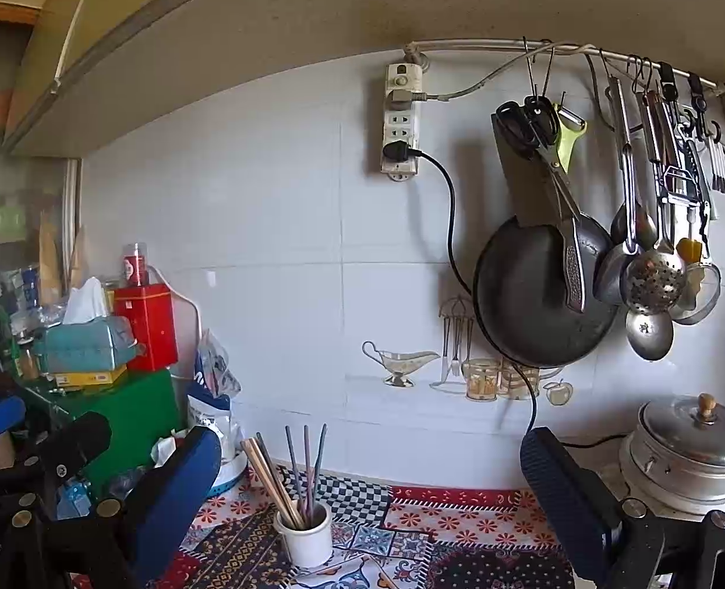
* **measured depth of the spot at x=483, y=500 (inches):** 22.9
* **viewer distance to the spot at x=374, y=517 (inches):** 23.4
* **front-most of the spot at x=573, y=513, the spot at x=183, y=191:** spot at x=573, y=513
* **the spot at x=197, y=526 z distance from camera (inches):** 20.5
* **closest between the spot at x=253, y=414 and the spot at x=658, y=263:** spot at x=658, y=263
